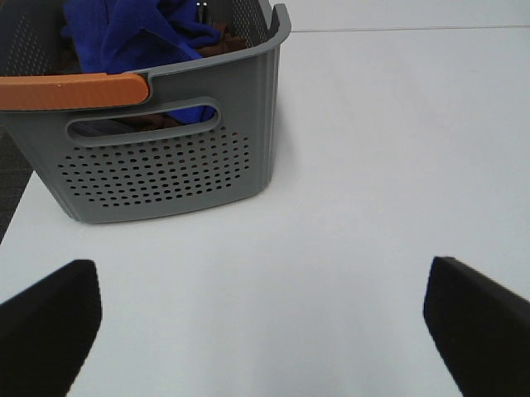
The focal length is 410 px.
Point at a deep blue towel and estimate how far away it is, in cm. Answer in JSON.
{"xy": [132, 33], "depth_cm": 47.6}
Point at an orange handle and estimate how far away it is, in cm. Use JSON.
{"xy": [74, 89], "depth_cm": 28.8}
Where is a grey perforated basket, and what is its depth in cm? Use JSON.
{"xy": [166, 165], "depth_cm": 37.5}
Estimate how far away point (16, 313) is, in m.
0.085
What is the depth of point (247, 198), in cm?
46.2
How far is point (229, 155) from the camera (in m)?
0.389
